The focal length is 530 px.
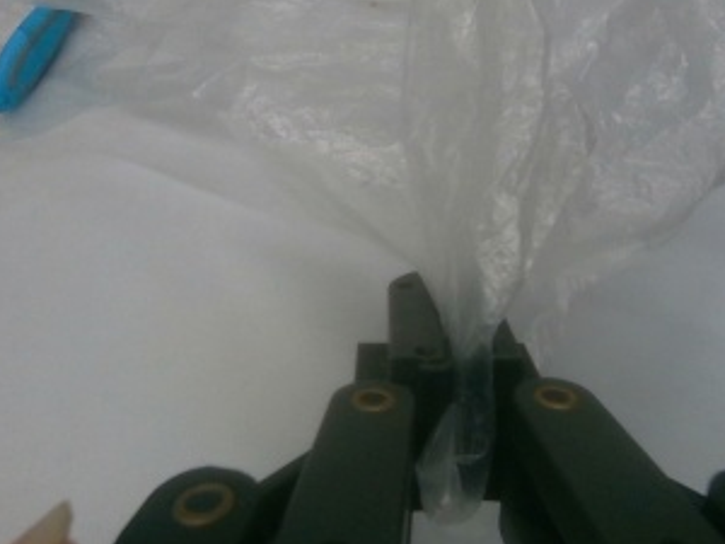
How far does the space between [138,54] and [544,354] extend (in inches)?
6.70

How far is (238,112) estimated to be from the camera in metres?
0.174

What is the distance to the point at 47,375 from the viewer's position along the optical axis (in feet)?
0.481

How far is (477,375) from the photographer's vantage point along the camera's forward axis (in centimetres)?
8.0

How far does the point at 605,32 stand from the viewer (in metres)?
0.128

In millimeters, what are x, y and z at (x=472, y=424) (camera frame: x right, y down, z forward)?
(16, 23, 77)

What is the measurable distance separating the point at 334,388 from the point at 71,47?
0.160m

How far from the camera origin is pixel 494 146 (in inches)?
4.24

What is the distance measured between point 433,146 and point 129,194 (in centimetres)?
10.1

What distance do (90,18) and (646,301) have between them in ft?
0.708

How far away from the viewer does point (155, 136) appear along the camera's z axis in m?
0.177

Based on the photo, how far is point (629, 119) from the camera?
12.4 cm

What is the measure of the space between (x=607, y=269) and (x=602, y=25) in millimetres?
62

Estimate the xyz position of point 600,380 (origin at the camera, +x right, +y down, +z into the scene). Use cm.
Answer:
(6.3, 2.9, 13.4)

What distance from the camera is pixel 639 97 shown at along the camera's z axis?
125 millimetres

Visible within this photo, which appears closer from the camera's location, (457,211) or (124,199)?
(457,211)

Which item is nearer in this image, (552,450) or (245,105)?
(552,450)

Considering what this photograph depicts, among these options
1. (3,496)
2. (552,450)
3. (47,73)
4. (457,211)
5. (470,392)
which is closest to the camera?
(552,450)

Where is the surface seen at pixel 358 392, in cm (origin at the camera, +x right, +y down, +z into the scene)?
(0.0, 1.7, 7.4)

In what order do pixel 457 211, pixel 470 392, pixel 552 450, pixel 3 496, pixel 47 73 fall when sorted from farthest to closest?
pixel 47 73 → pixel 3 496 → pixel 457 211 → pixel 470 392 → pixel 552 450

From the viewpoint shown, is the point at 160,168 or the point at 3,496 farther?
the point at 160,168

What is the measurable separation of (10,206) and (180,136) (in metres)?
0.056

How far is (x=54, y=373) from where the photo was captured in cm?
14.7
